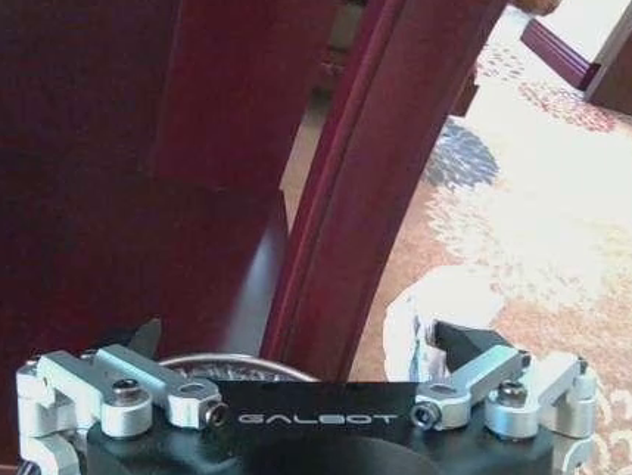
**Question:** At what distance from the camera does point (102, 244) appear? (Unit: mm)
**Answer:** approx. 654 mm

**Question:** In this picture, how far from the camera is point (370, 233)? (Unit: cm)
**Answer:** approx. 39.9 cm

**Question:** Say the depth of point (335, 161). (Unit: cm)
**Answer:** approx. 37.0 cm

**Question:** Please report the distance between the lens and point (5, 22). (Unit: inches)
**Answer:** approx. 24.4 in

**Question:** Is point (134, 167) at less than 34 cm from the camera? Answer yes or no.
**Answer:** no

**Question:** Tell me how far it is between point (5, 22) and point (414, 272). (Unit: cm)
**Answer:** approx. 65.1 cm

